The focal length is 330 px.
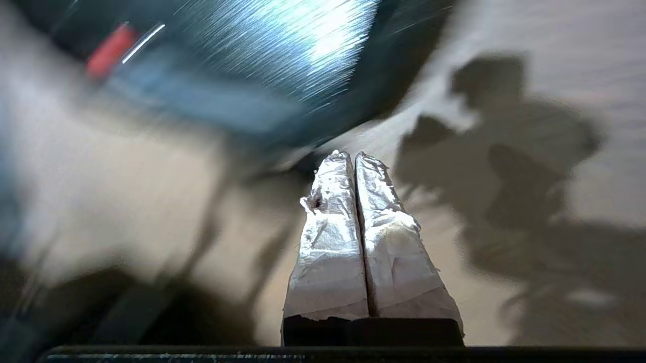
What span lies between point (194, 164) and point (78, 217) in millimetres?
262

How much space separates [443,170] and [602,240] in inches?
6.59

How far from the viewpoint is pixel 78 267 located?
1.786 feet

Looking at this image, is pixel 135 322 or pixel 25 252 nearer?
pixel 135 322

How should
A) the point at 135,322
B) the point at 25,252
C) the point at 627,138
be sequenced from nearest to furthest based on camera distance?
the point at 627,138, the point at 135,322, the point at 25,252

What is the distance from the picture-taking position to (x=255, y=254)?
44.5cm

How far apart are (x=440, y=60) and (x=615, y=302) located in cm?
30.7

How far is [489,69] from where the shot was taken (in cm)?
30.0

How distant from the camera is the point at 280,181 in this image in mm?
398

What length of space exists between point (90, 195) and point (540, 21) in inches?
24.12

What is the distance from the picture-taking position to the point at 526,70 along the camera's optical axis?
0.959 ft

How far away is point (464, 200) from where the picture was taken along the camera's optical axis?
34.5 centimetres

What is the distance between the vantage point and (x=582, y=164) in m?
0.30

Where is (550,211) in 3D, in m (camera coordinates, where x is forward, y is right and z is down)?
(0.324, 0.228, 0.028)

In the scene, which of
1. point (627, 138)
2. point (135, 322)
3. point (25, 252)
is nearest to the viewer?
point (627, 138)

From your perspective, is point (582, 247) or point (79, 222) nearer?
point (582, 247)

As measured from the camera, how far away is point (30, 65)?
1.471 ft

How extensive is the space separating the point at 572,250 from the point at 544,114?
145 millimetres

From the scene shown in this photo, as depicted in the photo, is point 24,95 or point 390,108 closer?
point 390,108

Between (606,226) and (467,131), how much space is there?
0.534 ft

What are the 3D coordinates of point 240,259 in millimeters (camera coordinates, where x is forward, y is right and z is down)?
(455, -117, 106)

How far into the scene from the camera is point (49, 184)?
51.8 centimetres

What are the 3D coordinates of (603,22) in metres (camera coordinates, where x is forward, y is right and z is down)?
(0.265, 0.230, -0.133)
